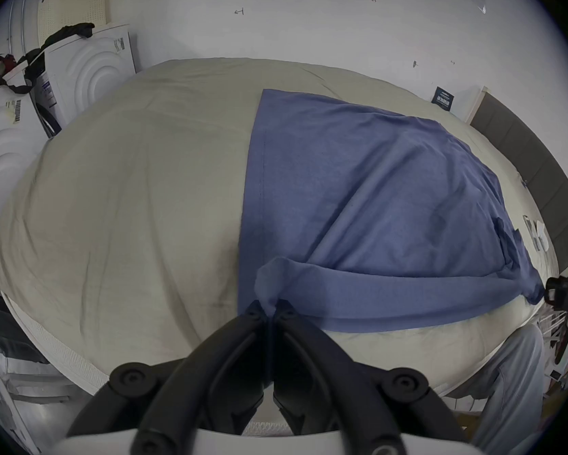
### How much extra distance from the camera does the point at (127, 105) have compared with the point at (106, 161)?
10.9 cm.

### How much extra distance from the camera does the point at (358, 79) have compared with the point at (242, 308)?
46.9 cm.

### How much extra distance from the camera does the point at (203, 88) have compared with the point at (153, 318)?
23.5 cm.

### I'd like the distance from the camera to the point at (301, 308).
12.3 cm.

